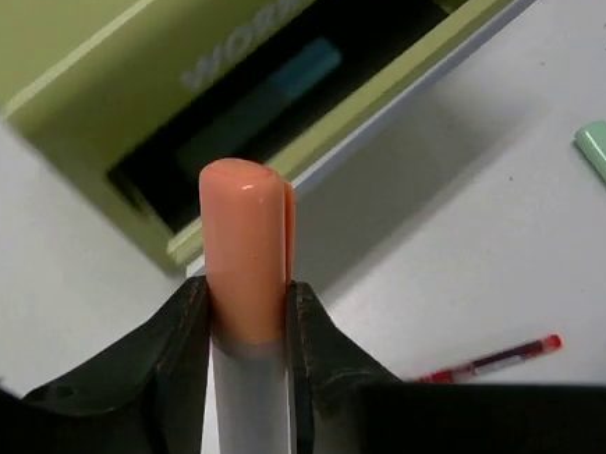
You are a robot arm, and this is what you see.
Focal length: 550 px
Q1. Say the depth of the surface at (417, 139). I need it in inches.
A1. The depth is 16.6 in.

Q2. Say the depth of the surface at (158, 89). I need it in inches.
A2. The depth is 10.0 in.

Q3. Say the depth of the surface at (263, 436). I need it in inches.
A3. The depth is 5.9 in.

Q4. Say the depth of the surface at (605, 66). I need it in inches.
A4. The depth is 17.2 in.

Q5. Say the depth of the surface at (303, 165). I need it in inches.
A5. The depth is 10.2 in.

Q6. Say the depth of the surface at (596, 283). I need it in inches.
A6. The depth is 14.8 in.

